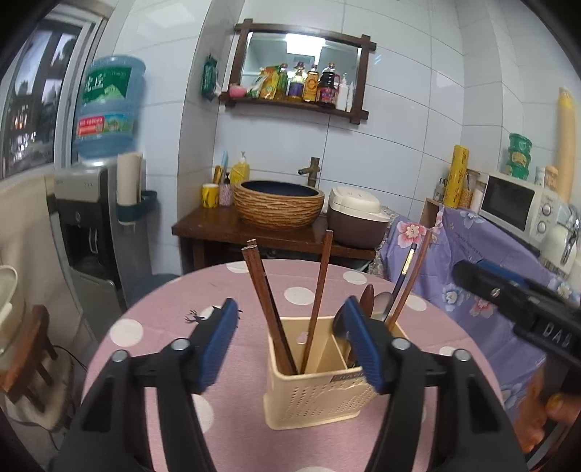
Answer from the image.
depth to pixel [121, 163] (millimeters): 510
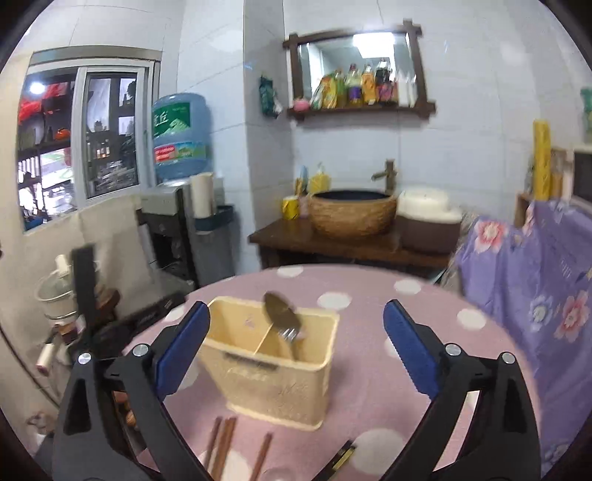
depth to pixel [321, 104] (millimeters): 985
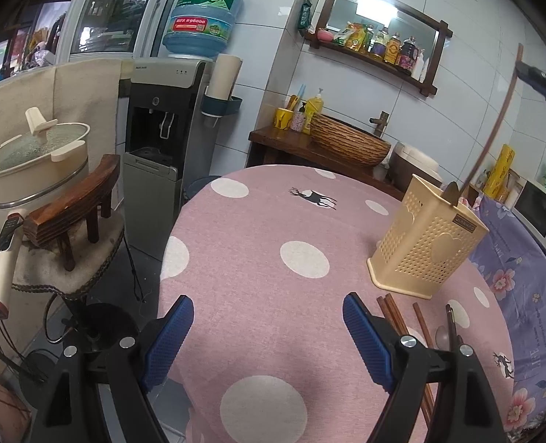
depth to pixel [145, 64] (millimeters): 570
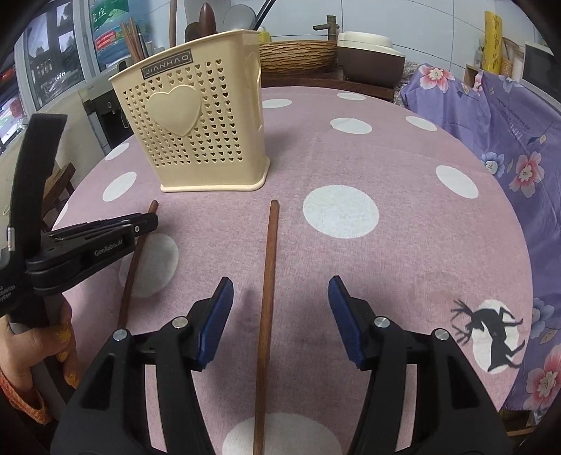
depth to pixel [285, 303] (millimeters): 140
